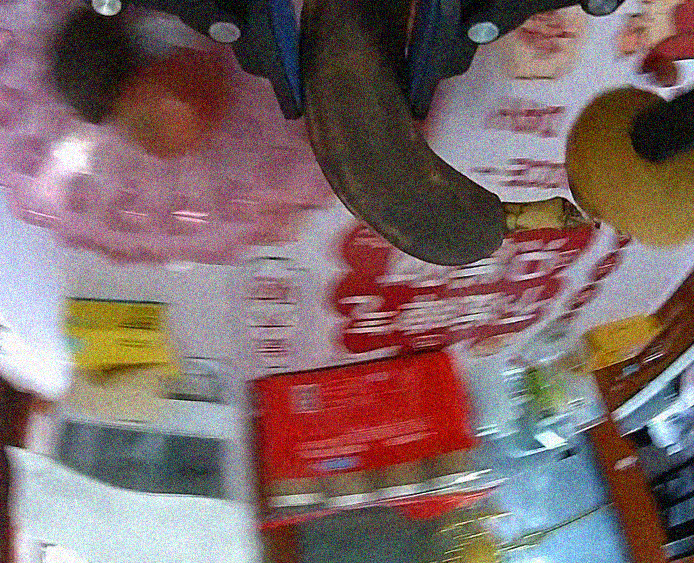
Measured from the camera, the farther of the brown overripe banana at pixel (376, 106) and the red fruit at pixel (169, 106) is the red fruit.
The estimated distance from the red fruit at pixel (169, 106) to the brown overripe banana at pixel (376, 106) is 0.154m.
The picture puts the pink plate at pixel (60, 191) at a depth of 0.232m.
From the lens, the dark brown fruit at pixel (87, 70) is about 0.168m away.
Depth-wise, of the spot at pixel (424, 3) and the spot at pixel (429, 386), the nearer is the spot at pixel (424, 3).
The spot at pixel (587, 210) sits 0.126m from the camera.
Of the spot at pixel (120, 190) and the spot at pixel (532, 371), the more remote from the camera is the spot at pixel (532, 371).
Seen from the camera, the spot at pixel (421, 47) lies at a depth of 0.078m.
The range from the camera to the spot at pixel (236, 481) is 0.414m.
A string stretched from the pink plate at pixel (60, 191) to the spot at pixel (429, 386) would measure 0.474m.
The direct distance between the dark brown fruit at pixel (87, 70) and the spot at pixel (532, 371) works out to 0.744m.
